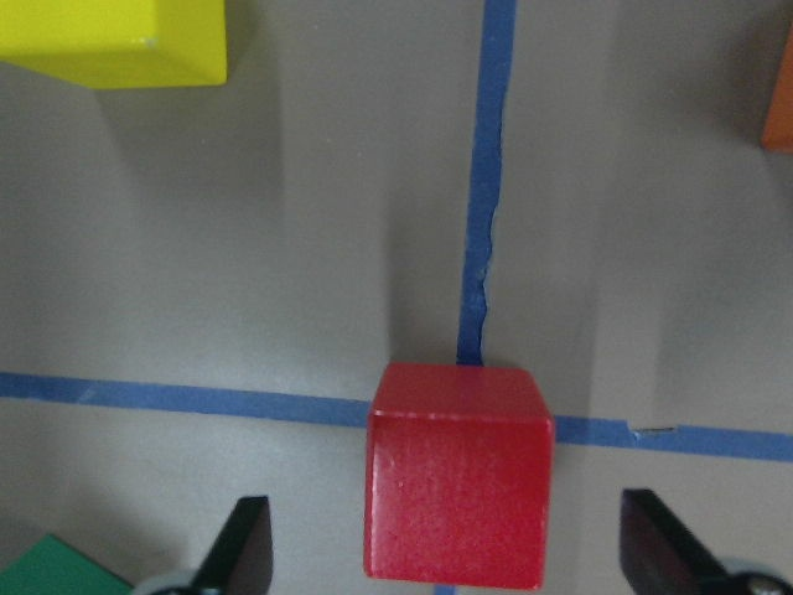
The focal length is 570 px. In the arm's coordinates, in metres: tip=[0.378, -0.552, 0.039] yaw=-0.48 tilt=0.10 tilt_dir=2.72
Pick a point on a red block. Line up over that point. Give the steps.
Red block: at (461, 434)
Spot straight below the gripper: (442, 509)
Gap right in the picture: about 0.006 m
Gap up in the picture: about 0.023 m
Picture right, in the arm's axes = (cos(yaw), sin(yaw)) = (cos(-0.48), sin(-0.48)) = (0.887, -0.462)
Picture up, in the arm's axes = (-sin(yaw), cos(yaw)) = (0.462, 0.887)
Move = gap right * picture right + gap up * picture up = 0.006 * (0.887, -0.462) + 0.023 * (0.462, 0.887) = (0.016, 0.018) m
Target = tip + move = (0.378, -0.552) + (0.016, 0.018) = (0.394, -0.534) m
Length of the move = sqrt(0.016^2 + 0.018^2) = 0.024 m
Already lined up (within 0.02 m)? 0.024 >= 0.02, so no
